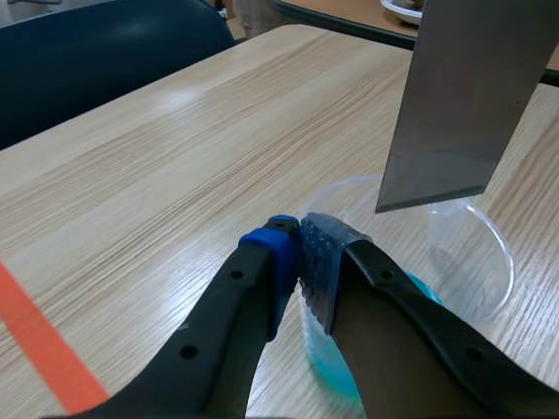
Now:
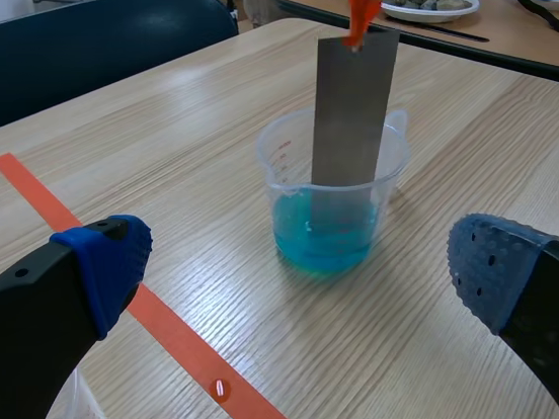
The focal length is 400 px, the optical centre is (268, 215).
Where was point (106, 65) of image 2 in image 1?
[82, 87]
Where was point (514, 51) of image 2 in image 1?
[557, 62]
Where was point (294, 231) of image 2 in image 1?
[343, 360]
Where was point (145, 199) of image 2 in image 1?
[130, 281]
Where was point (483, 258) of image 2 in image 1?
on the gripper
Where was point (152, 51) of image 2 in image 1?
[136, 68]
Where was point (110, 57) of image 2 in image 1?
[87, 77]
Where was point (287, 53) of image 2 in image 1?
[293, 68]
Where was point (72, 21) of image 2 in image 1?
[39, 37]
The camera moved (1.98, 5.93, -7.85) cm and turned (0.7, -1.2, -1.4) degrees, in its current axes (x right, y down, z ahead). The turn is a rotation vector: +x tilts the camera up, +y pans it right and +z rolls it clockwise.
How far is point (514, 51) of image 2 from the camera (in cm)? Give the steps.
In image 1: (557, 62)
Lens distortion: small
Corrected for the turn = (557, 62) rotated by (-0.7, 1.2, 1.4) degrees = (572, 73)
Parallax in x = 572 − 514 = 58 px
Pixels from centre = 572 − 268 = 304 px
Depth = (focal length × move right − pixels from centre × move ahead) ÷ parallax = (400 × 1.98 − 304 × (-7.85)) ÷ 58 = (792 − (-2386.4)) ÷ 58 = 3178.4 ÷ 58 = 54.8 cm
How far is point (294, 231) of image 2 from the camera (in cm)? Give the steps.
In image 1: (343, 360)
Lens distortion: small
Corrected for the turn = (343, 360) rotated by (-0.7, 1.2, 1.4) degrees = (348, 368)
Parallax in y = 368 − 231 = 137 px
Pixels from centre = 368 − 215 = 153 px
Depth = (focal length × move down − pixels from centre × move ahead) ÷ parallax = (400 × 5.93 − 153 × (-7.85)) ÷ 137 = (2372 − (-1201.05)) ÷ 137 = 3573.05 ÷ 137 = 26.1 cm
